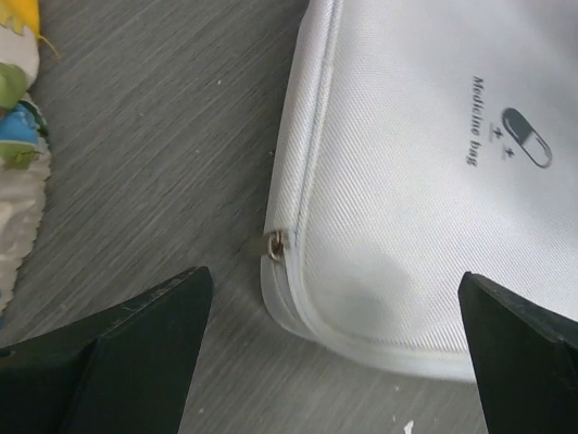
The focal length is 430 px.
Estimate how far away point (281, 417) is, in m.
0.255
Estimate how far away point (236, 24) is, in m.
0.289
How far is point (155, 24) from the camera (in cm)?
27.4
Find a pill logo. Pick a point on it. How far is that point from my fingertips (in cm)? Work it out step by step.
Where the fingertips would meet: at (333, 277), depth ≈ 14.9 cm
Pill logo: at (517, 126), depth ≈ 23.0 cm
Ahead = object depth - fingertip depth = 23.0 - 14.9 = 8.1 cm
Right of the fingertips ≈ 9.9 cm
Down from the fingertips ≈ -7.3 cm
Straight-line distance = sqrt(ahead^2 + right^2 + down^2) = sqrt(8.1^2 + 9.9^2 + (-7.3)^2) = 14.7 cm
